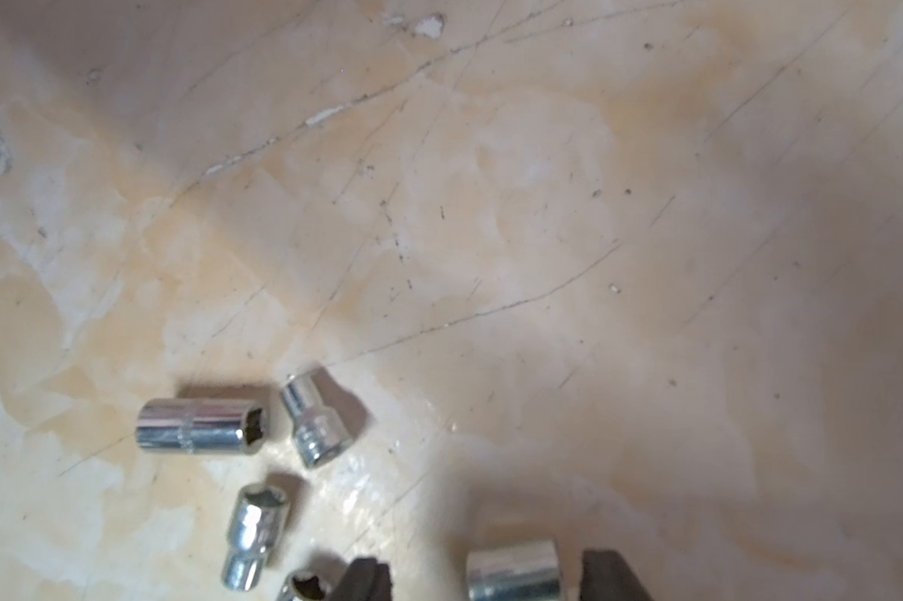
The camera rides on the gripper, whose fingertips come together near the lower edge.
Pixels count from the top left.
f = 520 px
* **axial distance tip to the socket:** 1.0 cm
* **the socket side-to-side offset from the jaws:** 0.7 cm right
